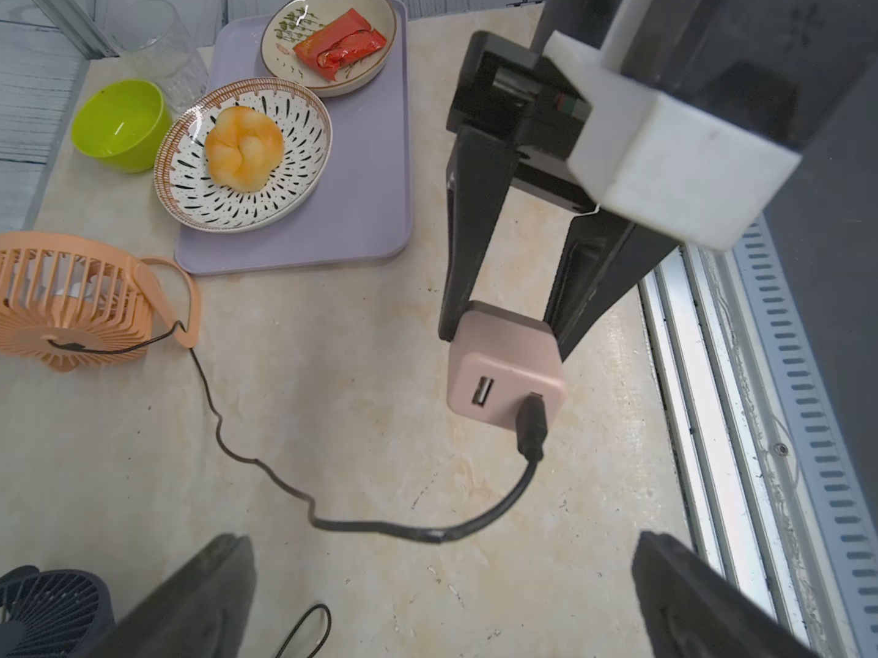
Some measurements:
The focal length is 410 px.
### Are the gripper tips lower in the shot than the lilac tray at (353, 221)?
yes

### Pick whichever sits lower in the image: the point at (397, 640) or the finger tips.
the point at (397, 640)

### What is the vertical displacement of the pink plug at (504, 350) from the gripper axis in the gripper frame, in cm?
up 1.0

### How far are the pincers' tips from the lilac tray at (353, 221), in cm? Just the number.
38.8

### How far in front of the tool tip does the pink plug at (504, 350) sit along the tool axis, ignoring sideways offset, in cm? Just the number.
6.2

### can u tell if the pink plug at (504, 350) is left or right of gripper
right

